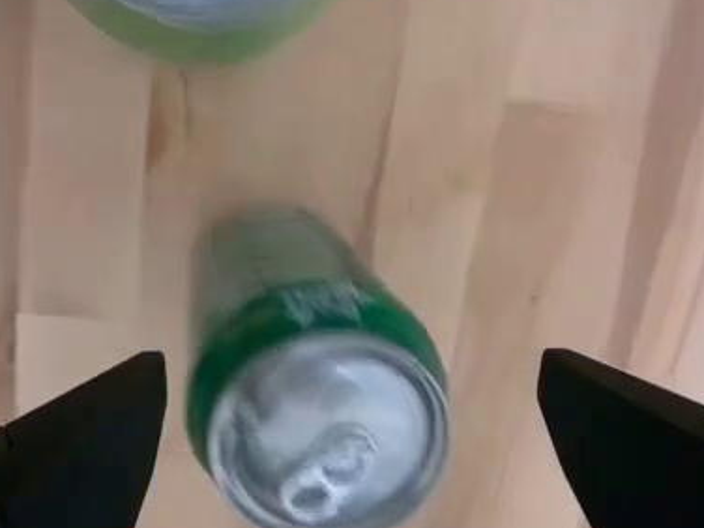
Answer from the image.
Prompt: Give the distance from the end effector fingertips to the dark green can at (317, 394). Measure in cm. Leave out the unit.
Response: 2

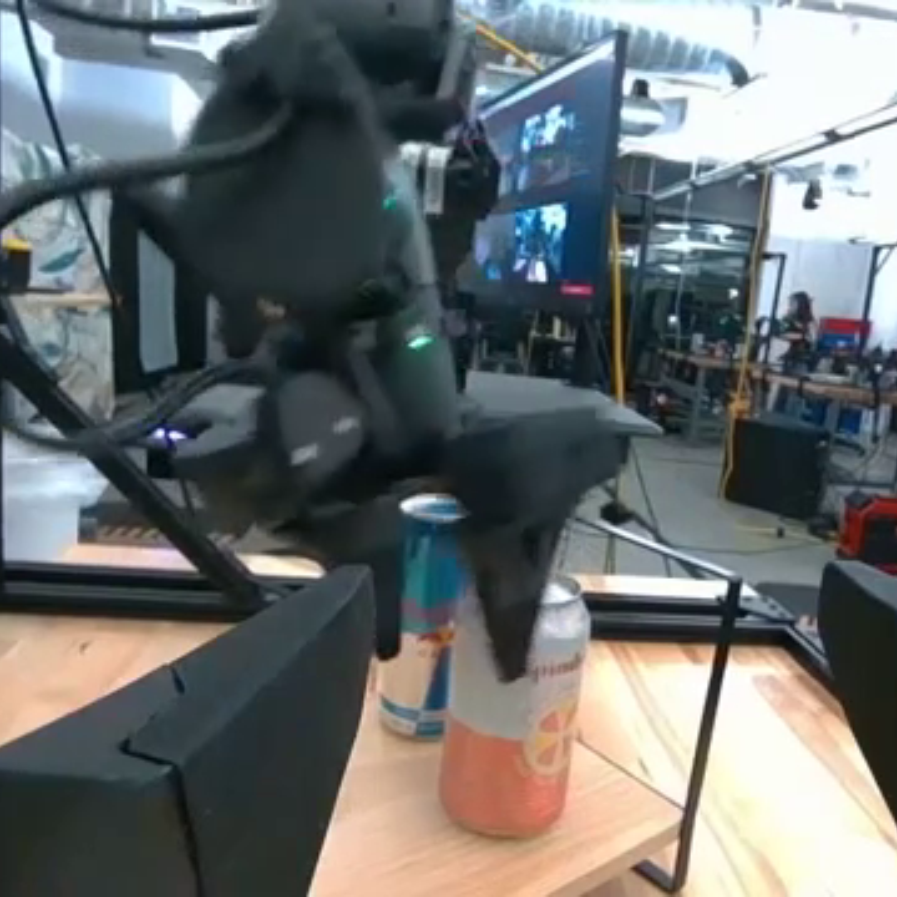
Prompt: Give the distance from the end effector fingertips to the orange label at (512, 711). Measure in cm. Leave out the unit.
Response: 29

